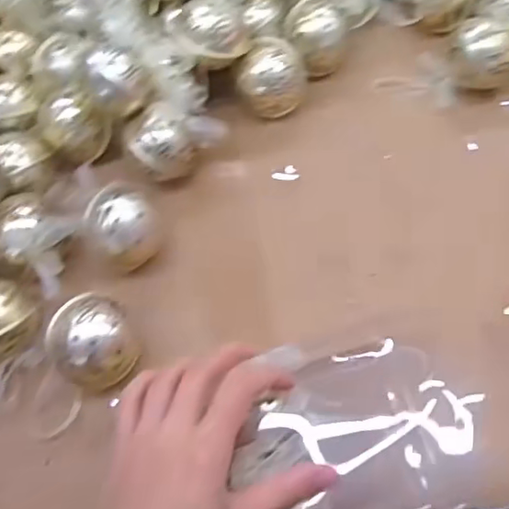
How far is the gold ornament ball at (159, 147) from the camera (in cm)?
44.5
